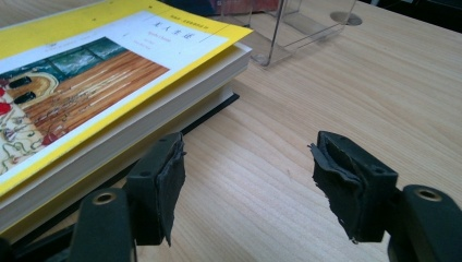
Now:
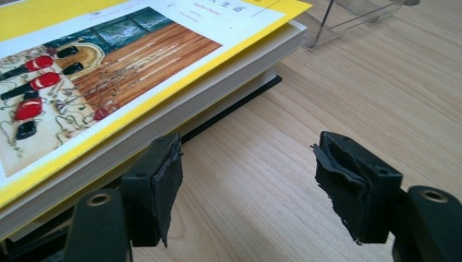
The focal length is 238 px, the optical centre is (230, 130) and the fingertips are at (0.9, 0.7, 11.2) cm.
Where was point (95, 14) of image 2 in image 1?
[51, 45]
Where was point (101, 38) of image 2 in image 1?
[56, 68]
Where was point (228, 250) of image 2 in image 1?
out of view
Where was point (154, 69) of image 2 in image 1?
[104, 94]
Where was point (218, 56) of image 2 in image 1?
[165, 79]
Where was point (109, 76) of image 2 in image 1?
[61, 103]
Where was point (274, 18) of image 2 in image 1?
[218, 42]
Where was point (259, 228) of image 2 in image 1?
[217, 238]
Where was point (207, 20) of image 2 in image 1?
[158, 47]
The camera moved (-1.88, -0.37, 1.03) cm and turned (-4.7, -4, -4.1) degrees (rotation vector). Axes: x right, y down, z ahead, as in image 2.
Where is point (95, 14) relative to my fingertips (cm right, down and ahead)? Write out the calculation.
Same point in image 1: (51, 45)
Lens distortion: small
Without the rotation = (51, 45) rotated by (4.7, 4, 4.1) degrees = (77, 15)
Disparity in x = 77 - 95 = -18 px
Pixels from centre = 77 - 230 = -153 px
Depth = (focal length · move right - pixels from centre · move ahead) / disparity = (238 · (-1.88) - (-153) · 1.03) / (-18) = (-447.44 - (-157.59)) / (-18) = -289.85 / (-18) = 16.1 cm
Right of the camera ≈ -9.3 cm
Down from the camera ≈ -8.0 cm
Offset = (right, down, depth) - fingertips = (-9.3, -8.0, 16.1) - (0.9, 0.7, 11.2) = (-10.2, -8.7, 4.9) cm
Would the fingertips close on that exact spot? no
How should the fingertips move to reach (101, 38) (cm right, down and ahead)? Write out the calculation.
Same point in image 1: (56, 68)
Lens distortion: small, but the shift is too small to rely on once the turn is undone
Estimated depth ≈ 14.1 cm
Right of the camera = (x - centre x) · depth / focal length = (101 - 230) · 14.1 / 238 = -7.6 cm
Down from the camera = (y - centre y) · depth / focal length = (38 - 130) · 14.1 / 238 = -5.5 cm
Offset = (right, down, depth) - fingertips = (-7.6, -5.5, 14.1) - (0.9, 0.7, 11.2) = (-8.5, -6.2, 2.9) cm
Would the fingertips close on that exact spot? no
